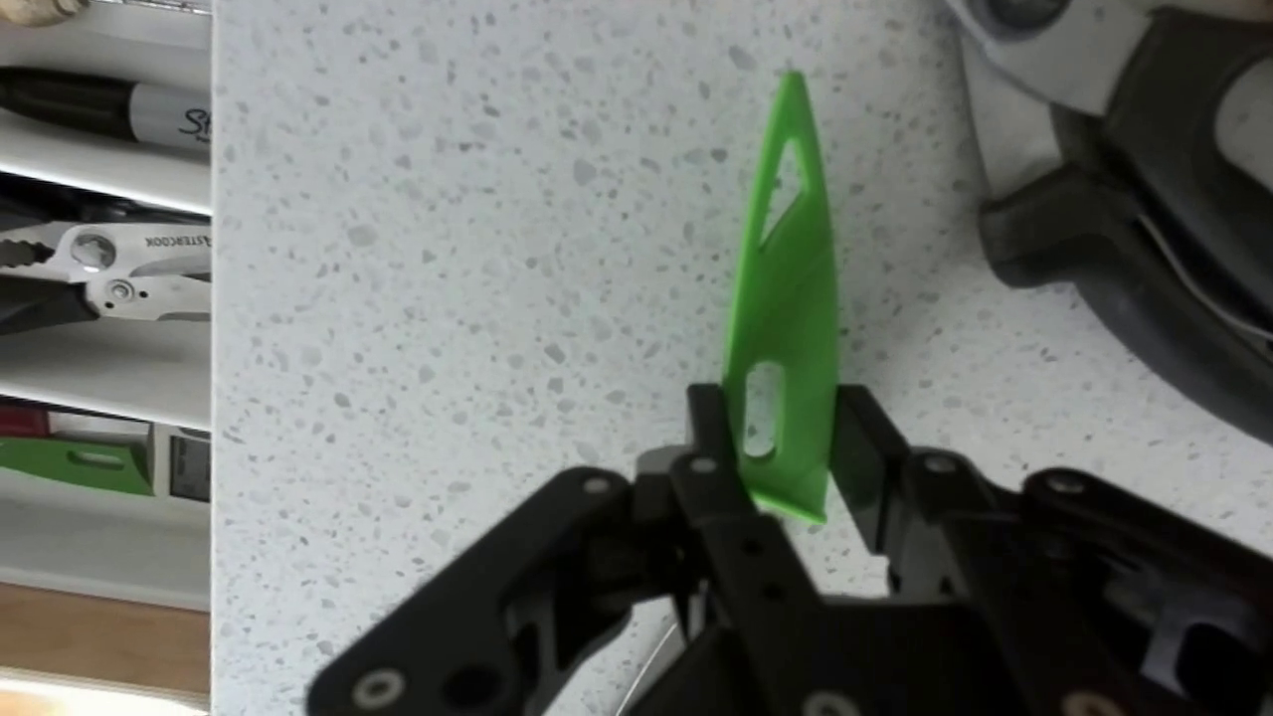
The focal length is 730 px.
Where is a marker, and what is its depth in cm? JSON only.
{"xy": [143, 112], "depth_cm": 27.9}
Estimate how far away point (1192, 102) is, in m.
0.14
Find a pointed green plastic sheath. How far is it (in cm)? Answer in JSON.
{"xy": [784, 291], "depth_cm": 15.5}
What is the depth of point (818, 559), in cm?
20.0
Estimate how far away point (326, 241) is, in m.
0.16
